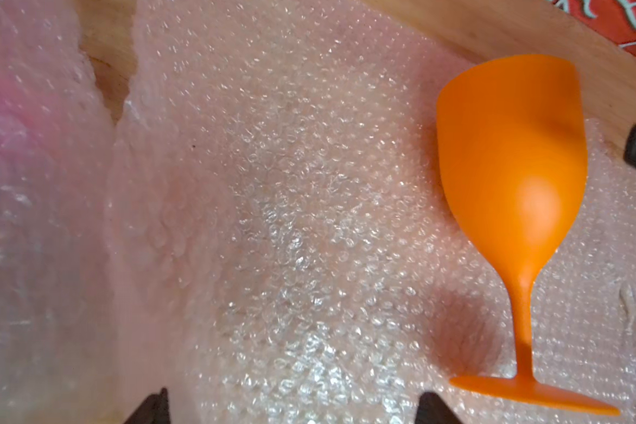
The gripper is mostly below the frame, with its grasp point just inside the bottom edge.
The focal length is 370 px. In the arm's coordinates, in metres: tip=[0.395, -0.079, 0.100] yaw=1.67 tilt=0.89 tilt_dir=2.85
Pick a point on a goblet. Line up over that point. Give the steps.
Goblet: at (512, 170)
Spot straight below the gripper: (220, 384)
Offset right in the image ≈ 0.139 m
Offset up in the image ≈ 0.098 m
Image right, in the arm's axes = (cos(yaw), sin(yaw)) = (cos(1.67), sin(1.67)) = (-0.099, 0.995)
Image up, in the arm's axes = (-sin(yaw), cos(yaw)) = (-0.995, -0.099)
Move = offset right × image right + offset up × image up = 0.139 × (-0.099, 0.995) + 0.098 × (-0.995, -0.099) = (-0.111, 0.129) m
Target = tip + move = (0.395, -0.079) + (-0.111, 0.129) = (0.284, 0.050) m
Length of the move = √((-0.111)² + 0.129²) = 0.170 m
Lined up before the move (within 0.02 m)? 0.170 ≥ 0.02, so no
